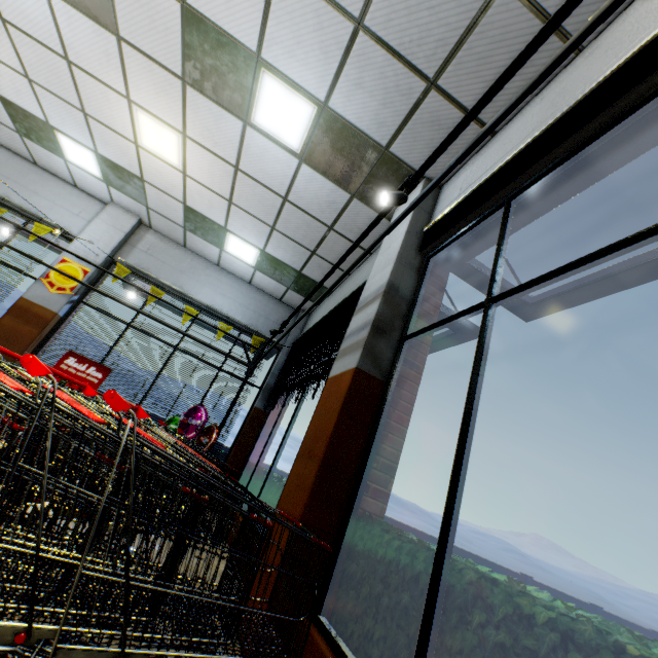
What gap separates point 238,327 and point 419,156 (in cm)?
581

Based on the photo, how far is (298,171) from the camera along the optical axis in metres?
4.91

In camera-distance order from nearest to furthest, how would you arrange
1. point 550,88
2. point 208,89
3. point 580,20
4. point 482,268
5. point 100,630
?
point 100,630
point 580,20
point 550,88
point 482,268
point 208,89

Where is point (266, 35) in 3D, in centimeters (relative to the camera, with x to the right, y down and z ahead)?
(-67, -315, 353)

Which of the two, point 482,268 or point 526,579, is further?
point 526,579

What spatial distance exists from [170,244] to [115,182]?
166cm

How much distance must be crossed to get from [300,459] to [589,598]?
55764 mm

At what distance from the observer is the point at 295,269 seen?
23.7 feet

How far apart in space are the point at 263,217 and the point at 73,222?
4.74 metres

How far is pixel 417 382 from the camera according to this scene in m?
3.29

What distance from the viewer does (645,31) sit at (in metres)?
2.15

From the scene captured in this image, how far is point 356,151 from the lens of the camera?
430 cm

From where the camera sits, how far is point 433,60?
318 cm

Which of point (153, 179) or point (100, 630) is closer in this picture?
point (100, 630)

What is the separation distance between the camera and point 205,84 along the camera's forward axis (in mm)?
4277

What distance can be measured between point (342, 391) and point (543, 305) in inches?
103

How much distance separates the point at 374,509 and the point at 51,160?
9258 millimetres

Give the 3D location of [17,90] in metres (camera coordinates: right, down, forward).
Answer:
(-5.34, -4.09, 5.65)

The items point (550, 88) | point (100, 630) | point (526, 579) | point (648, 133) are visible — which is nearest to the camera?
point (100, 630)

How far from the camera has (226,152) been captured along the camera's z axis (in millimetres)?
5113

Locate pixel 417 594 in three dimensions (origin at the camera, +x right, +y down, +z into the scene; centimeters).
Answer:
(49, 147, 182)

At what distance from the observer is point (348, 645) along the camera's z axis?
2123 mm

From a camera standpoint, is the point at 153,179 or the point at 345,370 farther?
the point at 153,179
